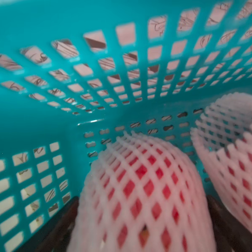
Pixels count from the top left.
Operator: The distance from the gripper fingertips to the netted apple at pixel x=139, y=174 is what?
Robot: 3.3cm from the fingertips.
